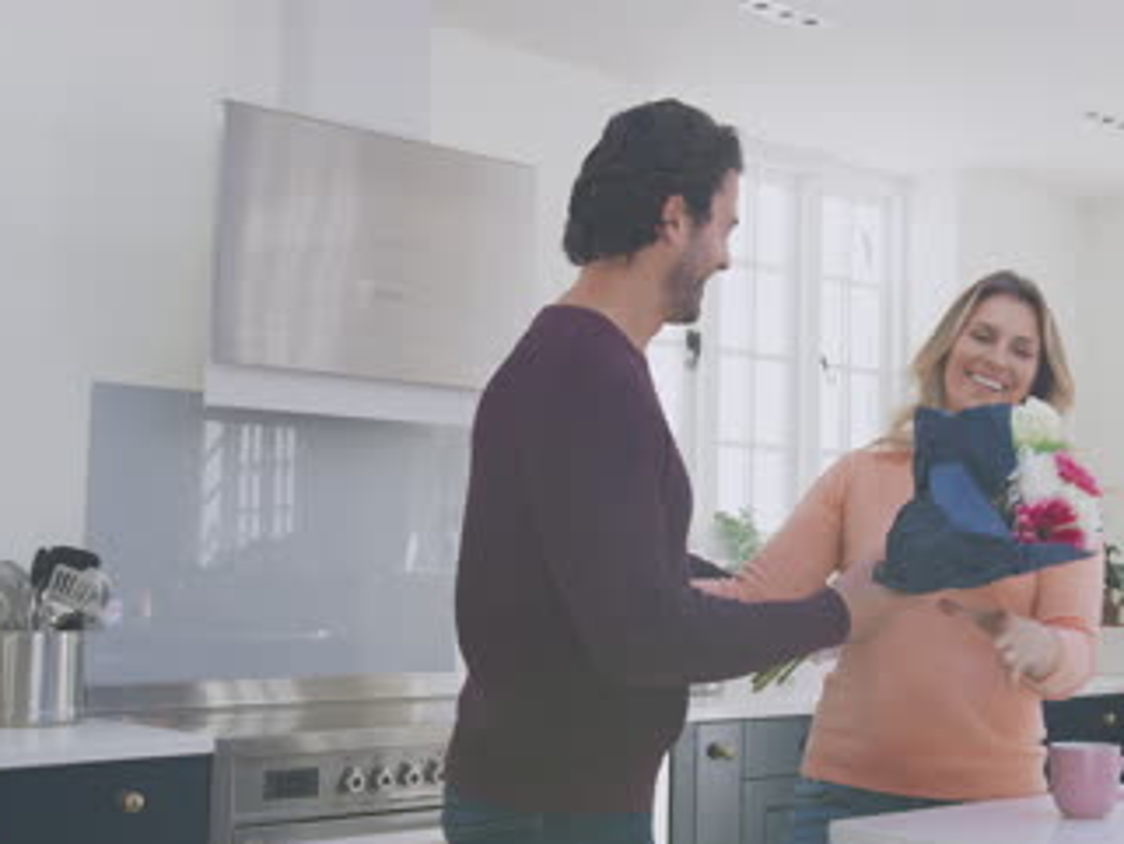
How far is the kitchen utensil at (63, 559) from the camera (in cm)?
311.9
